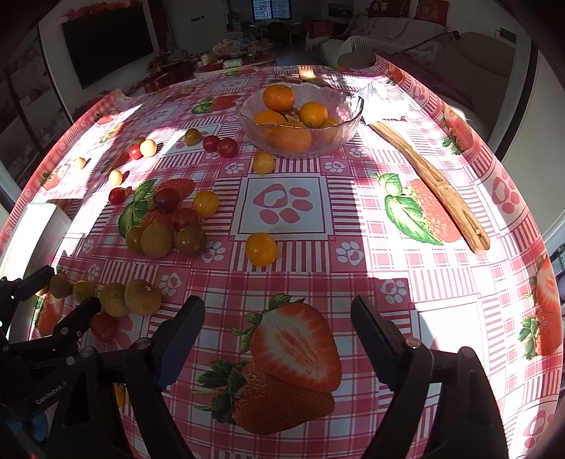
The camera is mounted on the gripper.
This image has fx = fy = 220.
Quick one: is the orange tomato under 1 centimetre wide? No.
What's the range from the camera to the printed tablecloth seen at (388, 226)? About 15 centimetres.
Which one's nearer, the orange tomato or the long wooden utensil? The orange tomato.
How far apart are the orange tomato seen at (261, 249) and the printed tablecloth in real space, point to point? About 10 centimetres.
